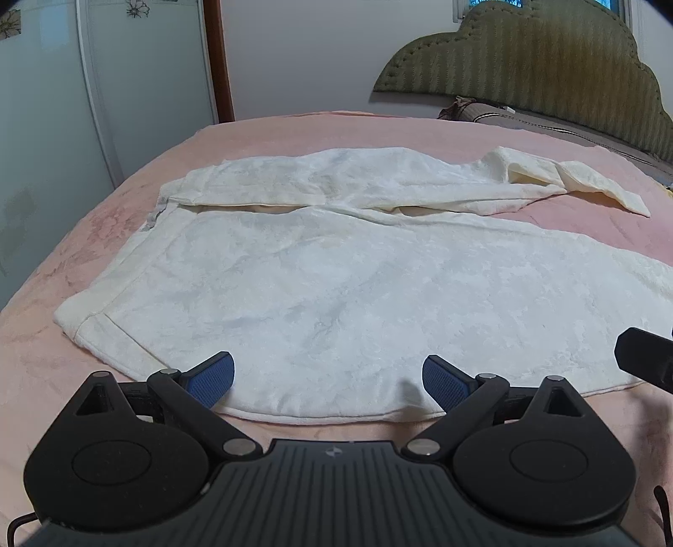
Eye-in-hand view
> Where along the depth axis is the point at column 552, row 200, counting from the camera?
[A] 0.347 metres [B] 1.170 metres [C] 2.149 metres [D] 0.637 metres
[A] 0.347 metres
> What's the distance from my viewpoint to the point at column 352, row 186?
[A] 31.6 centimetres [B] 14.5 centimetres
[A] 31.6 centimetres
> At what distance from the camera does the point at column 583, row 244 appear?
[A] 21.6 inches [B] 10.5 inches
[B] 10.5 inches
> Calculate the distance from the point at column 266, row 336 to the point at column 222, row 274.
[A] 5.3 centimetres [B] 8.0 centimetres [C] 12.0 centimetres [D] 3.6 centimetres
[B] 8.0 centimetres
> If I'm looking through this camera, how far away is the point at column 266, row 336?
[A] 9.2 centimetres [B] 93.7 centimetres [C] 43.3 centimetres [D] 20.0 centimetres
[D] 20.0 centimetres
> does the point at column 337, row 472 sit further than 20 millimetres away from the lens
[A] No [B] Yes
[B] Yes
